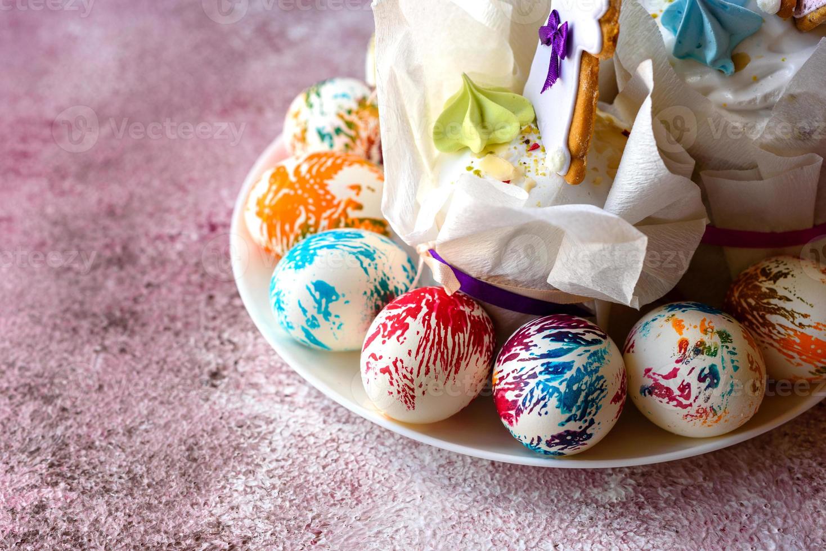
| depth to the purple ribbon bow | 41.0cm |
| depth to the green meringue swirl | 43.2cm |
| depth to the orange splattered egg at (315,199) | 48.3cm |
| depth to the colorful easter egg at (338,287) | 44.5cm |
